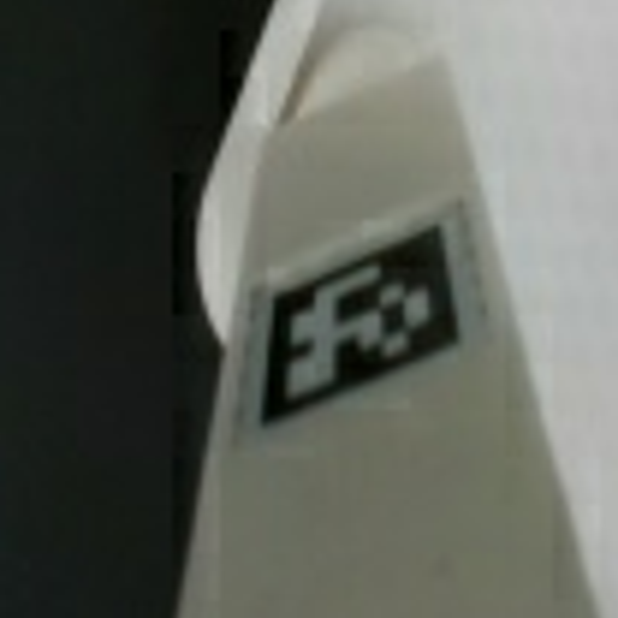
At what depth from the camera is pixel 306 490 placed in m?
0.080

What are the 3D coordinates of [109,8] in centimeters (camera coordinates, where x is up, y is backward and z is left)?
(3.3, -18.3, 3.8)

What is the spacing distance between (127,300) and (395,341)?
0.110 metres

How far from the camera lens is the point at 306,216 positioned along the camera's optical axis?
0.113 metres

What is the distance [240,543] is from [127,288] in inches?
4.63

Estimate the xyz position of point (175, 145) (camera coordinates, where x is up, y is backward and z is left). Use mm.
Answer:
(18, -186, 26)

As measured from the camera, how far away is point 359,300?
0.325 ft

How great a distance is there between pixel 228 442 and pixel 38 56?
0.363 feet

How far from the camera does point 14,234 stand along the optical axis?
19.0 cm

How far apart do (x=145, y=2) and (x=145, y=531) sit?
0.201ft

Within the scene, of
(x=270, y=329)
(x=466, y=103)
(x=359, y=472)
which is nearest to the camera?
(x=359, y=472)

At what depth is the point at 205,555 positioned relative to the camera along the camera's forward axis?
0.079 m

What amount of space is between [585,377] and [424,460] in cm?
12.2

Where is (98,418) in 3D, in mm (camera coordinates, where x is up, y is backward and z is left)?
(-13, -195, 43)

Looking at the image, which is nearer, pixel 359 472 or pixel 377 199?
pixel 359 472

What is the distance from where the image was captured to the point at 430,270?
0.098m

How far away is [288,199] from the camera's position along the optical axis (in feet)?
0.372

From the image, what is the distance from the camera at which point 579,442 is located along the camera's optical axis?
0.191 meters

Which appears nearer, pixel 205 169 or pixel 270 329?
pixel 270 329

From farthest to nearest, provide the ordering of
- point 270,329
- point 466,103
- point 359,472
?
point 466,103 > point 270,329 > point 359,472

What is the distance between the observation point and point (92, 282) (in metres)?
0.191

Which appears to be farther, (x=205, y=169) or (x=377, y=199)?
(x=205, y=169)
